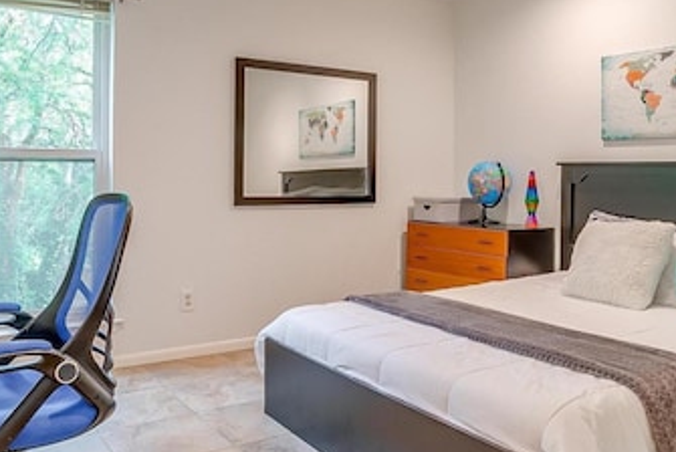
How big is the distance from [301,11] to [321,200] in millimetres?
1280

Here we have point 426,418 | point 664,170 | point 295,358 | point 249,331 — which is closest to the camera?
point 426,418

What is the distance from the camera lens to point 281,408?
9.75 feet

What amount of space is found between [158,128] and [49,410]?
7.61 feet

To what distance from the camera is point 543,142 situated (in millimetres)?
4341

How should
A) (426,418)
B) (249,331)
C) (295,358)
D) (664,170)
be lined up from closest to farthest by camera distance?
(426,418) → (295,358) → (664,170) → (249,331)

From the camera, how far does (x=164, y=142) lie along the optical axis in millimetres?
3834

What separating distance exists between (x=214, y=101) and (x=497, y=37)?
2099 mm

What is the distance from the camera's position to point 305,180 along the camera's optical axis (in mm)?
4432

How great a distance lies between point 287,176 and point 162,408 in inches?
69.9

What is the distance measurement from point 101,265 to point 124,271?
1928 mm

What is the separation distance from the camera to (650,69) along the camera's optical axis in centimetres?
368

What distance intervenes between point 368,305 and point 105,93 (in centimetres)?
199

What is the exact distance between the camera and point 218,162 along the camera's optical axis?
4043 mm

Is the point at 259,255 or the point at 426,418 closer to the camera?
the point at 426,418

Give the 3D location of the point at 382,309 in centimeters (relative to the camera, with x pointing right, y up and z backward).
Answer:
(20, -37, -291)

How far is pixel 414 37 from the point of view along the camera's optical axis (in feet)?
15.9

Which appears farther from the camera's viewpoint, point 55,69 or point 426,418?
point 55,69

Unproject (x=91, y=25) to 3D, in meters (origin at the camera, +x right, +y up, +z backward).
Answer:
(-1.41, 1.15, -3.70)

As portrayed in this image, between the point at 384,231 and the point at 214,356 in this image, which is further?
the point at 384,231

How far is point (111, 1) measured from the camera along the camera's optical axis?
3.62m

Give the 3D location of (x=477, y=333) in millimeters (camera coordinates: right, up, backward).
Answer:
(522, -403, -2449)

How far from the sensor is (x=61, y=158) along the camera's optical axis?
362cm
